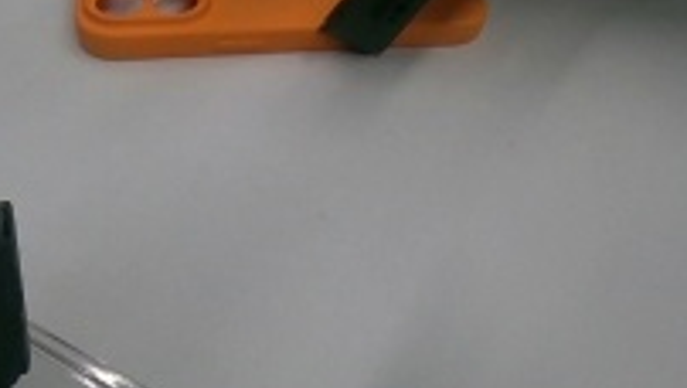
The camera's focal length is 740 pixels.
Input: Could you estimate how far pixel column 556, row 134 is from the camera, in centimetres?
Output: Around 25.8 cm.
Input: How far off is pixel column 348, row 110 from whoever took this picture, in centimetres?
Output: Its depth is about 25.3 cm.
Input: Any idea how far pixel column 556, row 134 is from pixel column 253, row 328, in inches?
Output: Roughly 5.1 in.
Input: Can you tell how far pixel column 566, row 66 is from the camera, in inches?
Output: 11.1 in from the camera.
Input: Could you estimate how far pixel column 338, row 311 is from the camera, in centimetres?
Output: Its depth is about 20.3 cm.
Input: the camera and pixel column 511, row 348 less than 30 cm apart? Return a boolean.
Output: true
